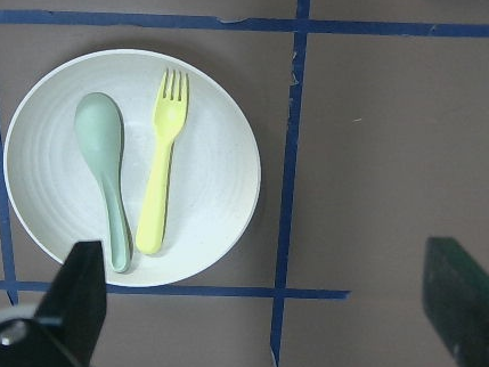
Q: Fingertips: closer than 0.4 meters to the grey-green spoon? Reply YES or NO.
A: YES.
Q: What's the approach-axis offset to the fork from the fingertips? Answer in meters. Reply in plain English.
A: About 0.260 meters, forward only.
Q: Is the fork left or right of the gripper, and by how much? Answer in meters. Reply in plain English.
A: Roughly 0.073 meters left.
